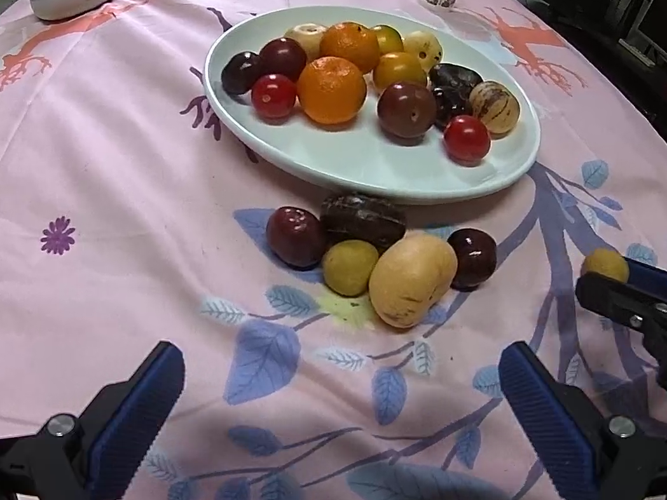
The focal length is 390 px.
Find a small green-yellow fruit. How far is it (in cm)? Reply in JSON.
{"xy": [350, 267], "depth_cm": 18.5}
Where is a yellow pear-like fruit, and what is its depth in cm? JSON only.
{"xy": [410, 279], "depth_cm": 16.4}
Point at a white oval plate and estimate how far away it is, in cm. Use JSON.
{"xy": [385, 172], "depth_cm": 24.5}
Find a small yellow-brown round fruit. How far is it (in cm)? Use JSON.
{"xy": [603, 267], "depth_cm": 16.2}
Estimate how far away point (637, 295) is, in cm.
13.5
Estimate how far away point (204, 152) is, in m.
0.243
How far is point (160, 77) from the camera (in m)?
0.284
